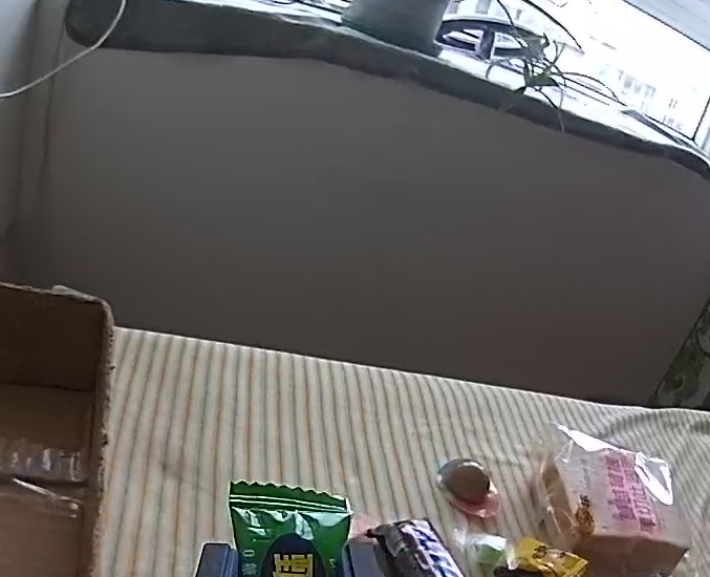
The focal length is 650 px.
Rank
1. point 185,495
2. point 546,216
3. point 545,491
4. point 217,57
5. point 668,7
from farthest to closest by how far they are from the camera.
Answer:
point 668,7 → point 546,216 → point 217,57 → point 545,491 → point 185,495

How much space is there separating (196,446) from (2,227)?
1.812 ft

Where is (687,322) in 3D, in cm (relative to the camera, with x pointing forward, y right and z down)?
(103.7, 58.9, 3.9)

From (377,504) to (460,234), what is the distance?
1.906 feet

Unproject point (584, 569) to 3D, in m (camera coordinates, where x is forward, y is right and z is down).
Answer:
(0.313, 0.129, 0.147)

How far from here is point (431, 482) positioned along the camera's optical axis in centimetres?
37.7

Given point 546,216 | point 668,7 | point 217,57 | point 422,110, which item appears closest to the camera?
point 217,57

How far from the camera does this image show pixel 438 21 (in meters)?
0.839

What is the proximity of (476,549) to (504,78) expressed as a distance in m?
0.654

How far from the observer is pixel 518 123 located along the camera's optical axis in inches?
32.14

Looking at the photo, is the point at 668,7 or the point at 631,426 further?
the point at 668,7

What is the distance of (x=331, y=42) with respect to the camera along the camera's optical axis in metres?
0.739

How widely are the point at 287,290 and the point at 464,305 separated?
257 mm

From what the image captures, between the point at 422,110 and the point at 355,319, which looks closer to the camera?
the point at 422,110

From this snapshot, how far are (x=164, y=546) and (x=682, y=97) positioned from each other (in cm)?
186.7

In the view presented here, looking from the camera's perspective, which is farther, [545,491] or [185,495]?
[545,491]

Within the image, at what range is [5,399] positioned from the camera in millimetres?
315

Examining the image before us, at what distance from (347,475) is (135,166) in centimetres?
55.6

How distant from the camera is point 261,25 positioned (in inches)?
28.19

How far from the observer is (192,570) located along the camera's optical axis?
10.57 inches

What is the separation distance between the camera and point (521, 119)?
815 millimetres

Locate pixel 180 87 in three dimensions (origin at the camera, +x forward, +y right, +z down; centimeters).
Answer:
(73.4, -20.2, -24.7)

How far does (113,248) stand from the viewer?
2.669ft
